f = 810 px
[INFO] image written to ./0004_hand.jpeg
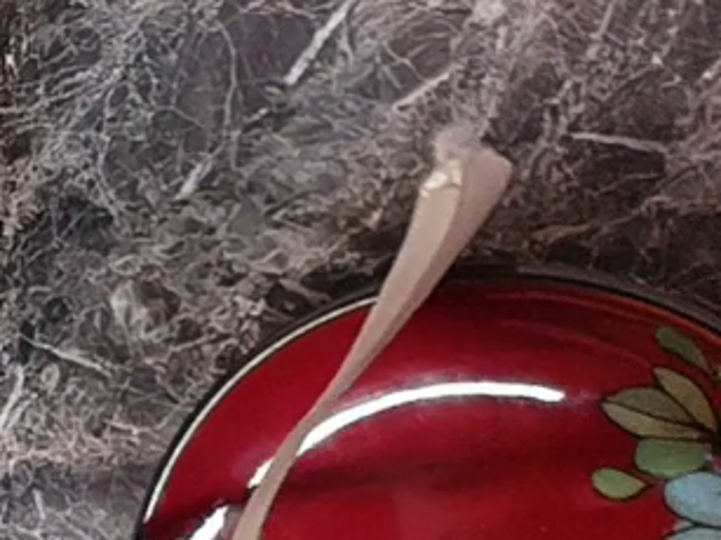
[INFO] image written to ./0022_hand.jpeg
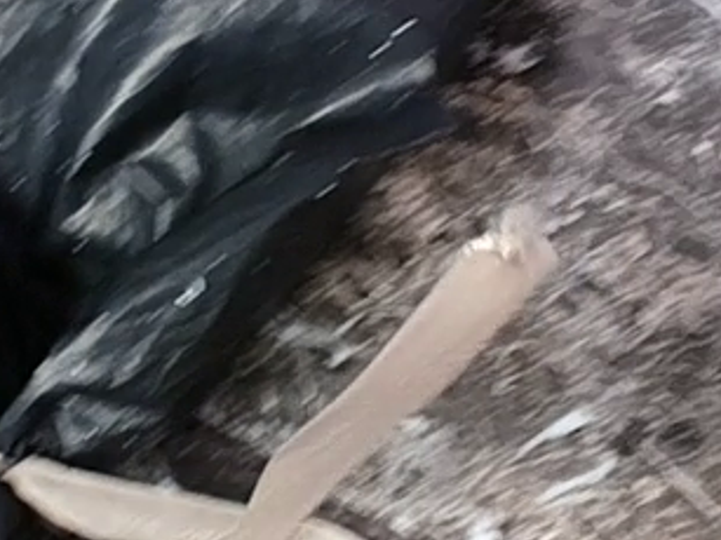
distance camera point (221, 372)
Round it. about 27 centimetres
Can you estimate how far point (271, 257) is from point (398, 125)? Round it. about 5 centimetres
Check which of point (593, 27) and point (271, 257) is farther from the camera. point (593, 27)
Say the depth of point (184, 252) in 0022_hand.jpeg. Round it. about 23 centimetres
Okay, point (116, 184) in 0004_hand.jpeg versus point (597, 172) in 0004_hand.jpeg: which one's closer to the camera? point (597, 172) in 0004_hand.jpeg
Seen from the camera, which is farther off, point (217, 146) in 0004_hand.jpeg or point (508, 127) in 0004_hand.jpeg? point (217, 146) in 0004_hand.jpeg
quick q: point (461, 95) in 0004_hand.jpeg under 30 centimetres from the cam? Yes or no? yes
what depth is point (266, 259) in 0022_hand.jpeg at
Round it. about 23 centimetres
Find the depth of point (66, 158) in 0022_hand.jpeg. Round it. about 24 centimetres
